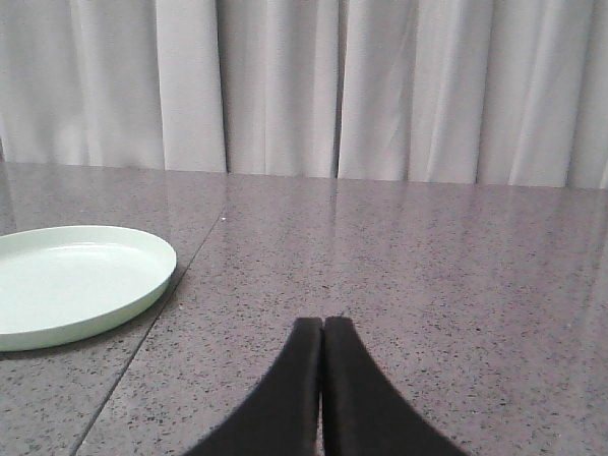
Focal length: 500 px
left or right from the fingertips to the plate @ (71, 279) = left
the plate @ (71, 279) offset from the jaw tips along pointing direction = 0.27 metres
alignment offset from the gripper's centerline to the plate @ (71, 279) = 0.20 metres to the left, 0.11 metres down
